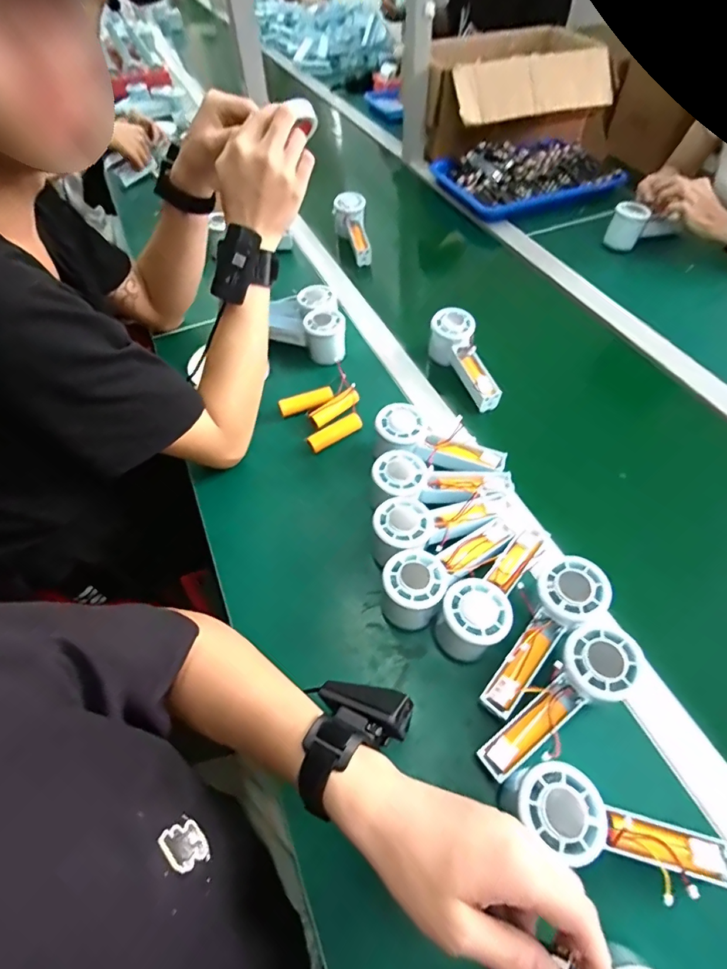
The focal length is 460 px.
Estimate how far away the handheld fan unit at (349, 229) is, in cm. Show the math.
Endpoints: (351, 191), (359, 268)
Real size ≈ 14.3 cm
Size in pixels = √((359 − 351)² + (268 − 191)²) = 77 px
Distance = focal length × real size ÷ size in pixels = 460 × 14.3 ÷ 77 = 85.4 cm
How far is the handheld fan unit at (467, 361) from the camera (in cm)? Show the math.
Endpoints: (443, 307), (483, 413)
Real size ≈ 15.4 cm
Size in pixels = √((483 − 443)² + (413 − 307)²) = 113 px
Distance = focal length × real size ÷ size in pixels = 460 × 15.4 ÷ 113 = 62.7 cm
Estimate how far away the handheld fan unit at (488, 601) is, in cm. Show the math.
Endpoints: (544, 538), (444, 653)
Real size ≈ 14.5 cm
Size in pixels = √((544 − 444)² + (653 − 538)²) = 152 px
Distance = focal length × real size ÷ size in pixels = 460 × 14.5 ÷ 152 = 43.9 cm
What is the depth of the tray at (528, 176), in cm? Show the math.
Endpoints: (461, 204), (623, 170)
Real size ≈ 33.9 cm
Size in pixels = √((623 − 461)² + (204 − 170)²) = 166 px
Distance = focal length × real size ÷ size in pixels = 460 × 33.9 ÷ 166 = 93.9 cm
